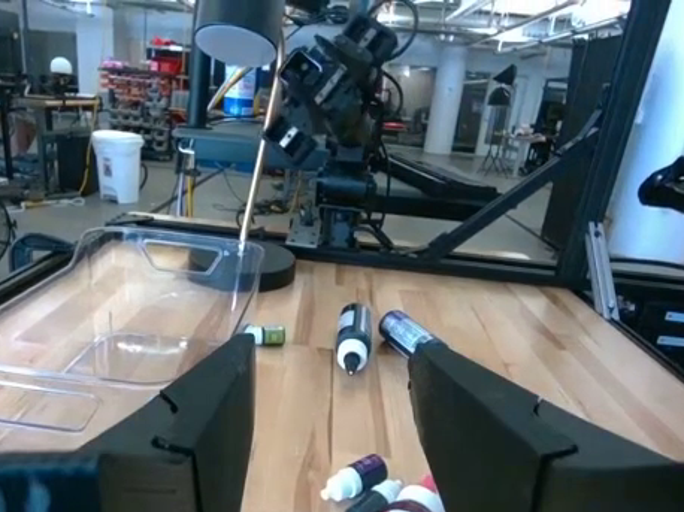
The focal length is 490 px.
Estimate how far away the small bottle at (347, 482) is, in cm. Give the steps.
Physical span ≈ 4.7 cm
Opposite edges: (321, 497), (384, 463)
Span in pixels = √((384 - 321)² + (497 - 463)²) = 72 px
Distance = focal length × physical span / span in pixels = 490 × 4.7 / 72 = 32.0 cm
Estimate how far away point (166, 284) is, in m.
0.52
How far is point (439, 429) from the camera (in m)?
0.09
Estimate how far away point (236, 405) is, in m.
0.08
